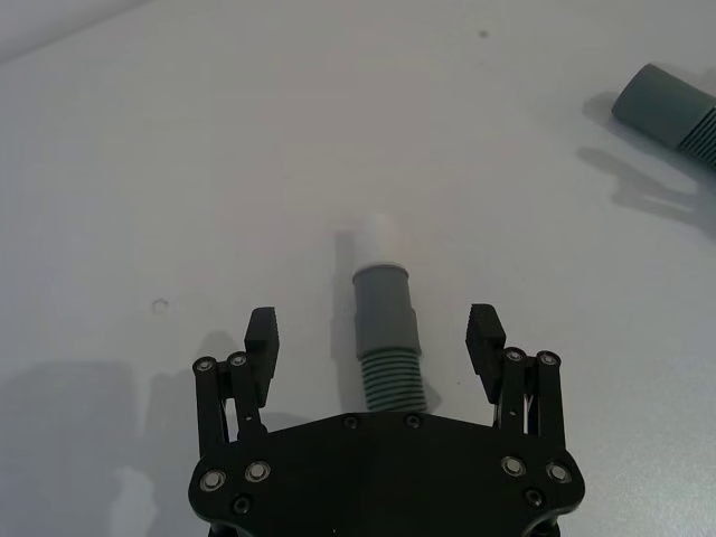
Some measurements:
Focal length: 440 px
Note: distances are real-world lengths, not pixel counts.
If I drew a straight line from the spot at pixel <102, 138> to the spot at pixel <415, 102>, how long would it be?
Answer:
Measured point to point, the spot at pixel <102, 138> and the spot at pixel <415, 102> are 6.4 in apart.
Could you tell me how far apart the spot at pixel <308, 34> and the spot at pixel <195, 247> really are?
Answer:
In the real scene, the spot at pixel <308, 34> and the spot at pixel <195, 247> are separated by 5.8 in, point to point.
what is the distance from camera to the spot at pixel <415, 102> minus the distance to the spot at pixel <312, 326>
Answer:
Compared with the spot at pixel <312, 326>, the spot at pixel <415, 102> is farther from the lens by 2.0 in.
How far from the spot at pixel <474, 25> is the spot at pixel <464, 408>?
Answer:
In the real scene, the spot at pixel <464, 408> and the spot at pixel <474, 25> are separated by 9.1 in, point to point.
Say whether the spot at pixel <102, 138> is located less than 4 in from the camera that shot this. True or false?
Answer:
false
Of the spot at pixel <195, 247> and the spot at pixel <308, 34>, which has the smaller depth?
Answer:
Comparing how far the spot at pixel <195, 247> and the spot at pixel <308, 34> are from the camera, the nearer is the spot at pixel <195, 247>.
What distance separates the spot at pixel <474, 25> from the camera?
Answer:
From the lens, the spot at pixel <474, 25> is about 10.7 in away.
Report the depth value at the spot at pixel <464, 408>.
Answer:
From the viewpoint of this photo, the spot at pixel <464, 408> is 6.8 in away.
